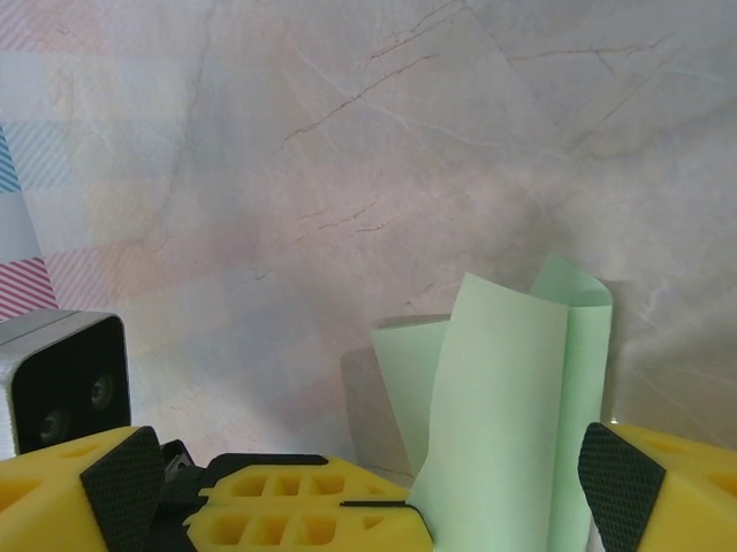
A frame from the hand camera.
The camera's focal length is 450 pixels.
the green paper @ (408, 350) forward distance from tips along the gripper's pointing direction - 1.8 in
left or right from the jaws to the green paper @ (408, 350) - Right
